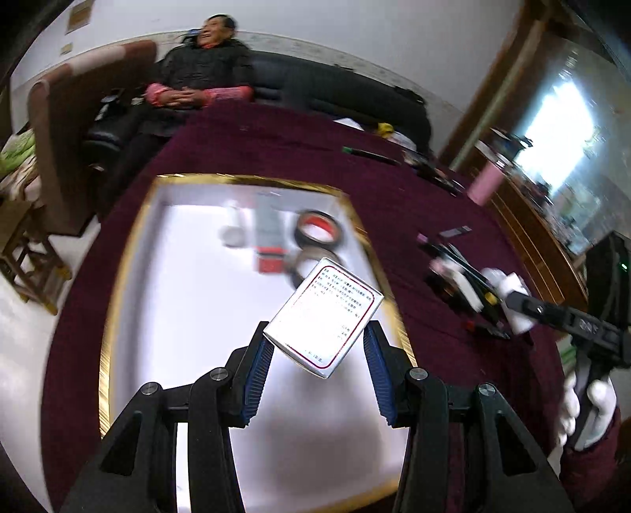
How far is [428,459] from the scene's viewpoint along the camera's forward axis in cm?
4.1

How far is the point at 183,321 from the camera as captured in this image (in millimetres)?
179

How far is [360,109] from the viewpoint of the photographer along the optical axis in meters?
1.233

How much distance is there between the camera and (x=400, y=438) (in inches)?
6.86

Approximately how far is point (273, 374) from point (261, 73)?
1.434 metres

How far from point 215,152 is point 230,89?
0.774 m

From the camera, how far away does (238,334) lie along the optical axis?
191 millimetres

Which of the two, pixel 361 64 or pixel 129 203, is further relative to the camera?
pixel 361 64

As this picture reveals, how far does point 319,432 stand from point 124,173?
1088 millimetres

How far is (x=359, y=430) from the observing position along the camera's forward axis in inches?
6.72

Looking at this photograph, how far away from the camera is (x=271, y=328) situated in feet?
0.326

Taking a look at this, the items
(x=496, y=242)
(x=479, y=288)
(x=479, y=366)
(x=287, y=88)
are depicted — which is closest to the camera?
(x=479, y=366)

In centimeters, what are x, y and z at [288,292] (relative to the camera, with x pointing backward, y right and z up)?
(-23.2, -2.7, -2.3)

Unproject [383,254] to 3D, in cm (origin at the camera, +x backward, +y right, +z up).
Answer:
(-31.4, 8.8, 1.8)

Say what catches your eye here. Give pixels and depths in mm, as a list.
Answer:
- grey-and-red box (270, 233): 235 mm
- seated person (205, 79): 749 mm

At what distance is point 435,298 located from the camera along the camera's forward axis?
29.9cm

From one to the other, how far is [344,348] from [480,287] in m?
0.309

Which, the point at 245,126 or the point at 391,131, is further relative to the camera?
the point at 391,131
